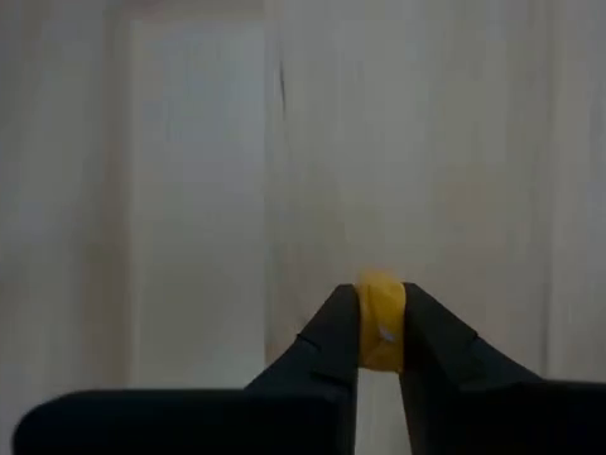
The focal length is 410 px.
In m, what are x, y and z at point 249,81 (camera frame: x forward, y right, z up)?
(0.124, -0.016, 0.044)

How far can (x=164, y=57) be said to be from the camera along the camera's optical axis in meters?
0.12

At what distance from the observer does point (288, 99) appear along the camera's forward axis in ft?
0.41

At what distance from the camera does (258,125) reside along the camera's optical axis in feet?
0.41

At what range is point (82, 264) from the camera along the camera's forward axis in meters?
0.13

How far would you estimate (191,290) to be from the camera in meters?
0.13

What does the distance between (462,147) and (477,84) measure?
20mm

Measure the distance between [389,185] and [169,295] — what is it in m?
0.07

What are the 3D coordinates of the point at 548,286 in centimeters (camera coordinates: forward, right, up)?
(12.5, 7.8, -1.9)

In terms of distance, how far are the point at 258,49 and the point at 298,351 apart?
9.3 cm

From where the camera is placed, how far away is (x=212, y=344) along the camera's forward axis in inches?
5.01

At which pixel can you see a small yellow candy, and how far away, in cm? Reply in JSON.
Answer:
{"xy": [380, 324], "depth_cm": 8.8}

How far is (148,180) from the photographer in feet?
0.41

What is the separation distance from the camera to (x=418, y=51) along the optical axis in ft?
0.40

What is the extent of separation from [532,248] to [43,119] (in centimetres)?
15.4
